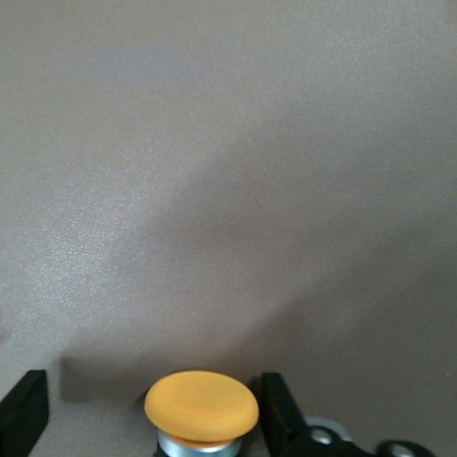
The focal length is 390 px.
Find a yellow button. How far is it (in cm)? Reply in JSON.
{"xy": [192, 406], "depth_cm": 12.7}
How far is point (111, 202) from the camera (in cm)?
15.3
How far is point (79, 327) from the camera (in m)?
0.15
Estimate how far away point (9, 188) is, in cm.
15.7
